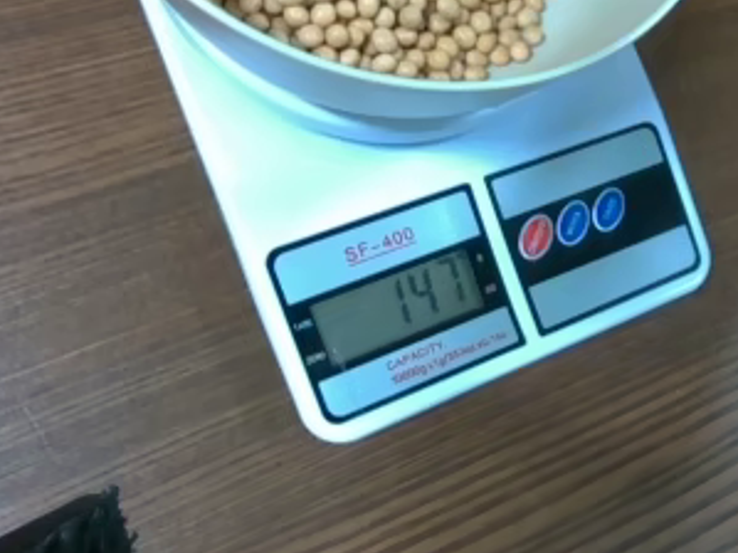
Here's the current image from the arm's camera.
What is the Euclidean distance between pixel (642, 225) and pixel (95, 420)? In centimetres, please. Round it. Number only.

18

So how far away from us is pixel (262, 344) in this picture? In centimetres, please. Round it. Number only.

26

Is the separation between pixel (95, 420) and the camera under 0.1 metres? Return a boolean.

False

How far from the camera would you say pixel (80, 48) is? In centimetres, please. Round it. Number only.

27

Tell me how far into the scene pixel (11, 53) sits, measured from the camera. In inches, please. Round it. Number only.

11

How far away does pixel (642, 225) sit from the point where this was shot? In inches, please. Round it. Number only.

11

